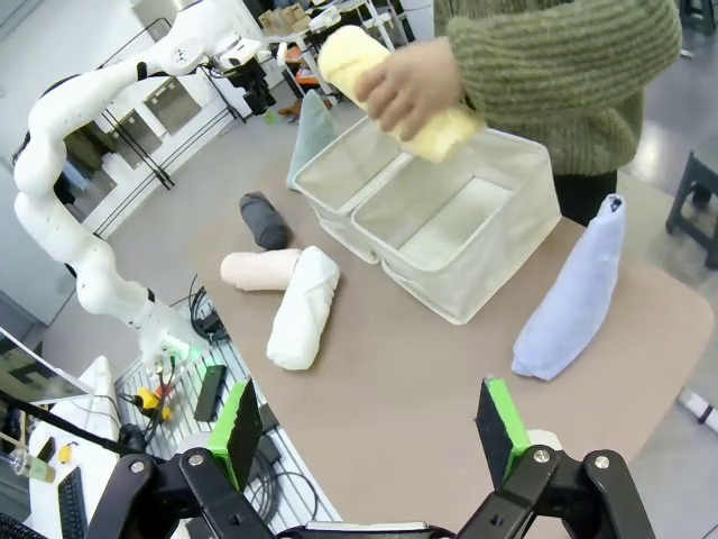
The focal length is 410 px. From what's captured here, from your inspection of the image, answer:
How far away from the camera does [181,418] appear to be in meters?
0.959

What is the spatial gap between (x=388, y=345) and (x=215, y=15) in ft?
2.454

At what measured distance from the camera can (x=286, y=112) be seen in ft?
11.676

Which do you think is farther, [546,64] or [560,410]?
[560,410]

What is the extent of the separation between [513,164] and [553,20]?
0.334 meters

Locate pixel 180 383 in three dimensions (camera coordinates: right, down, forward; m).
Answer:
(-0.495, 0.285, 1.026)

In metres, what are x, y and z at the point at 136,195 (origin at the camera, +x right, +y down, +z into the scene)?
(-2.442, -0.917, 3.940)

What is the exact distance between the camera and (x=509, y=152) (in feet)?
2.085

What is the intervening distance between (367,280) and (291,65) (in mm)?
3230

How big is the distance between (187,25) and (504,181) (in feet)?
2.344

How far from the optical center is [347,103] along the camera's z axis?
318.5 centimetres

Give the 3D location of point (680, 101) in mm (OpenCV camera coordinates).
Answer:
(1957, -1087, 1752)

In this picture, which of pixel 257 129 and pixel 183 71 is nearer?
pixel 183 71

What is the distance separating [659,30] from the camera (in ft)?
0.945

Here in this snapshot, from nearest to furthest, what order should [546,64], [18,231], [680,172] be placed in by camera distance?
[546,64] → [680,172] → [18,231]

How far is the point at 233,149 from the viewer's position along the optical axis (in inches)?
143.41

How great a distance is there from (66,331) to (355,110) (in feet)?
11.539

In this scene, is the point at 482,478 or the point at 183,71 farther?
the point at 183,71

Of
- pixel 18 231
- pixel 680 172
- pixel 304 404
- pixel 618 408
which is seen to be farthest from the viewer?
pixel 18 231

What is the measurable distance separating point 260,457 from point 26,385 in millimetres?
803

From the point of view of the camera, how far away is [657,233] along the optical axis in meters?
1.451

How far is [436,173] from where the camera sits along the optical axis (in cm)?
72.7

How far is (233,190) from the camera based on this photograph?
10.303ft
